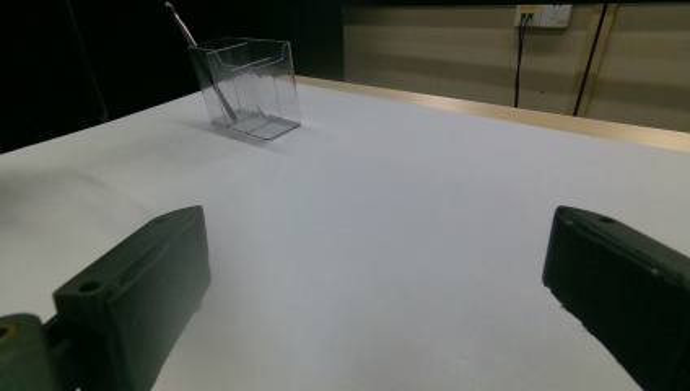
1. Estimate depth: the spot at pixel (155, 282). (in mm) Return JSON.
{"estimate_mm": 67}
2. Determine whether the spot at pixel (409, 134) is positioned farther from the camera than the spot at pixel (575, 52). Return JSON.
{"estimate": false}
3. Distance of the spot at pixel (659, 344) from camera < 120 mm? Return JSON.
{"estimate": true}
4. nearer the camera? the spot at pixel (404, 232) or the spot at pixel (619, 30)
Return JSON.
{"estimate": "spot at pixel (404, 232)"}
